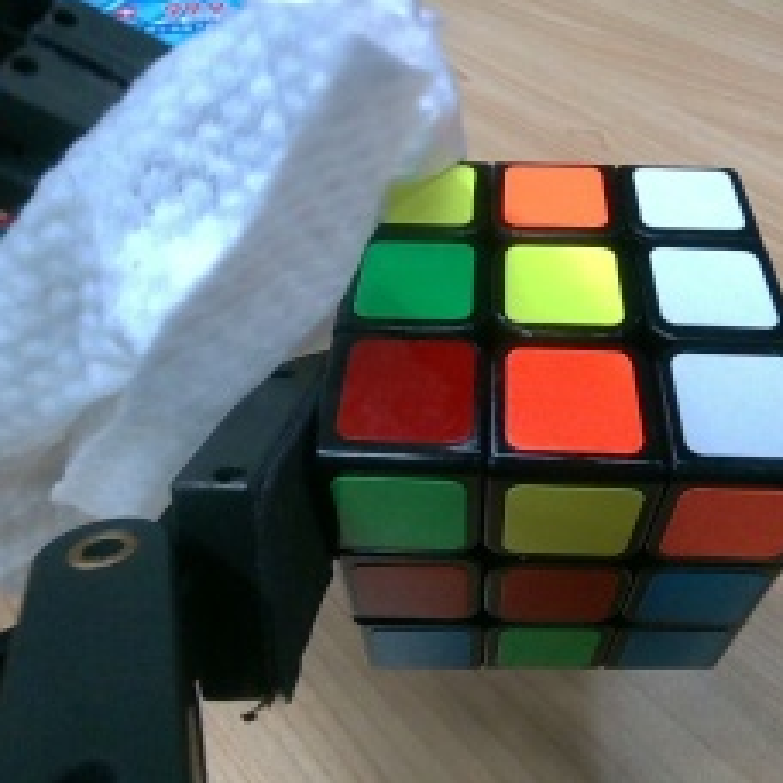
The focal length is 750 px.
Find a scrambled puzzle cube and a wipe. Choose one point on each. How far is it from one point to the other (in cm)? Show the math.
Scrambled puzzle cube: pixel (561, 403), depth ≈ 7.5 cm
Wipe: pixel (145, 255), depth ≈ 8.3 cm
Difference in the image plane ≈ 4.8 cm
Depth difference = 8.3 − 7.5 = 0.8 cm
Total distance = √(difference in the image plane² + depth difference²) = √(4.8² + 0.8²) = 4.9 cm
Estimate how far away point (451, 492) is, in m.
0.075
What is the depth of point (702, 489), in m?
0.073
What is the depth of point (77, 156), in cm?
8.2
